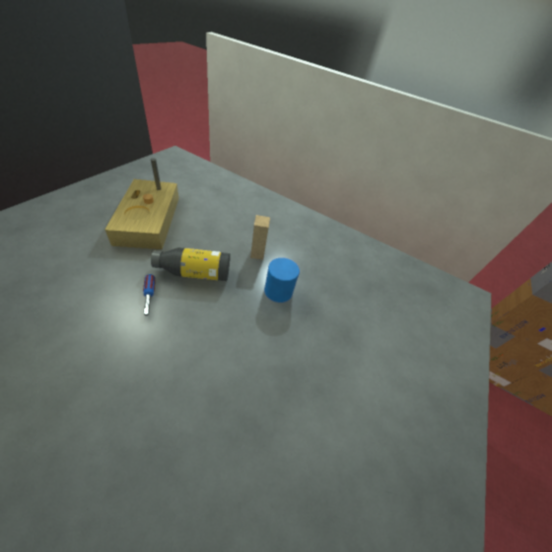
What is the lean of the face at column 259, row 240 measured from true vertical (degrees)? 0
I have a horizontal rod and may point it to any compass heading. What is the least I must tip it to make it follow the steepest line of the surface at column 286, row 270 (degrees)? 0
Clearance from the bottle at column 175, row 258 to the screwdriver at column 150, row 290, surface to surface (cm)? 1.1
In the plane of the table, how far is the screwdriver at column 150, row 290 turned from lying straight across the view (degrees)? 77
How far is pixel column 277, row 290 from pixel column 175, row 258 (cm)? 17.7
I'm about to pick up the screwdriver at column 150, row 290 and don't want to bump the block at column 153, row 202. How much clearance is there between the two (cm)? 7.4
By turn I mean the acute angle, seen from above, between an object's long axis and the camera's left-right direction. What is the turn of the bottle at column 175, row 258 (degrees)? 1
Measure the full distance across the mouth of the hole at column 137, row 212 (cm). 4.6
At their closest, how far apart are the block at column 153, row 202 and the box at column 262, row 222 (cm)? 16.9
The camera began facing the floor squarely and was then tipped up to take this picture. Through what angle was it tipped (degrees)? 43
